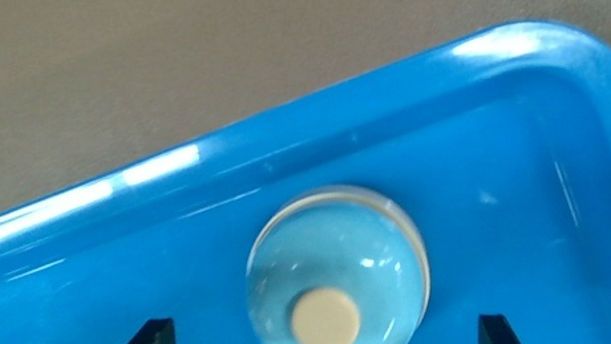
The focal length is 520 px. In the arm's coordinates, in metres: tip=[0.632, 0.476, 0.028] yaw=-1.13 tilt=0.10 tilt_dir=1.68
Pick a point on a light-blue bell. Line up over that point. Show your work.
Light-blue bell: at (338, 283)
Spot straight below the gripper: (326, 325)
Error right in the image ~ 0.005 m
Error up in the image ~ 0.018 m
Image right, in the arm's axes = (cos(yaw), sin(yaw)) = (cos(-1.13), sin(-1.13)) = (0.427, -0.904)
Image up, in the arm's axes = (-sin(yaw), cos(yaw)) = (0.904, 0.427)
Move = error right * image right + error up * image up = 0.005 * (0.427, -0.904) + 0.018 * (0.904, 0.427) = (0.018, 0.003) m
Target = tip + move = (0.632, 0.476) + (0.018, 0.003) = (0.650, 0.479) m
Distance to move = sqrt(0.018**2 + 0.003**2) = 0.018 m
Already lined up (within 0.02 m)? 0.018 < 0.02, so yes
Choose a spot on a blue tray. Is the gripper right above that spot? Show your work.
Blue tray: at (557, 44)
Spot straight below the gripper: (326, 325)
Error right in the image ~ 0.069 m
Error up in the image ~ 0.087 m
Image right, in the arm's axes = (cos(yaw), sin(yaw)) = (cos(-1.13), sin(-1.13)) = (0.427, -0.904)
Image up, in the arm's axes = (-sin(yaw), cos(yaw)) = (0.904, 0.427)
Move = error right * image right + error up * image up = 0.069 * (0.427, -0.904) + 0.087 * (0.904, 0.427) = (0.108, -0.025) m
Target = tip + move = (0.632, 0.476) + (0.108, -0.025) = (0.740, 0.451) m
Distance to move = sqrt(0.108**2 + (-0.025)**2) = 0.111 m
Lined up (within 0.02 m)? 0.111 >= 0.02, so no
